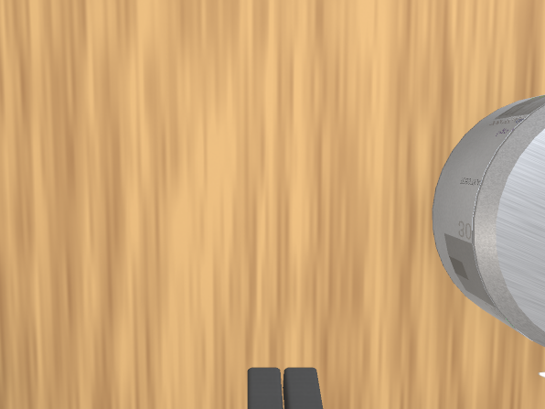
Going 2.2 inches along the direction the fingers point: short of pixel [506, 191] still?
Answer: no
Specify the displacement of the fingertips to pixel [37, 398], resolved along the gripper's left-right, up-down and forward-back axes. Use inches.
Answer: Pixel [37, 398] is 4 inches to the left, 2 inches down and 1 inch forward.
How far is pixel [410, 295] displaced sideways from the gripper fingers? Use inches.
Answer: From here, 2 inches to the right.
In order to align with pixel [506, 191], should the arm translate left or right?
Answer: Should be right.
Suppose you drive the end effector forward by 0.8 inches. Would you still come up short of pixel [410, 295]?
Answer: yes
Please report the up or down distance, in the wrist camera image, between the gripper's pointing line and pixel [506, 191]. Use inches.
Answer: Move 2 inches up.
